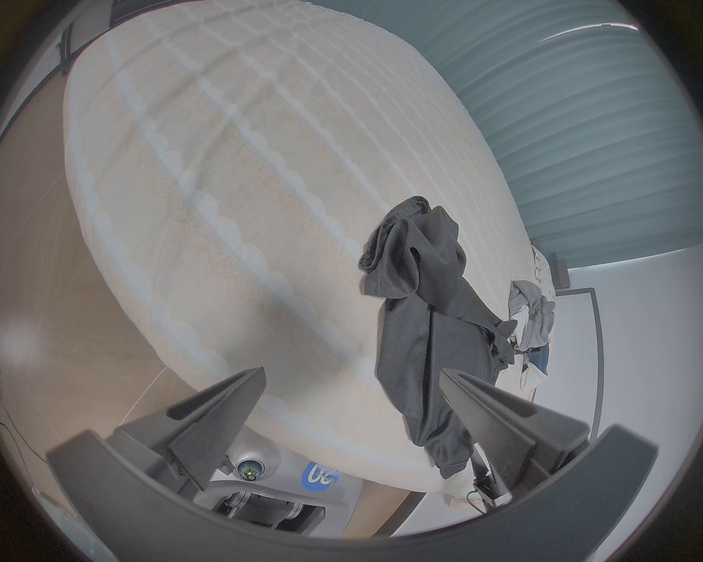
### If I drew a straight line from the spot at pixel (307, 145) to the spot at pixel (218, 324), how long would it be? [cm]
18.7 centimeters.

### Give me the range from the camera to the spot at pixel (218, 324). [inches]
4.5 inches.

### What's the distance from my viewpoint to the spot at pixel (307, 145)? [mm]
171 millimeters.

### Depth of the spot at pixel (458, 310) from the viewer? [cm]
25.4 centimeters.

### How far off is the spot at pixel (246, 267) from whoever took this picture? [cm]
13.1 centimeters.

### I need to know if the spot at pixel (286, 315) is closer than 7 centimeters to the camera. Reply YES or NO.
NO.

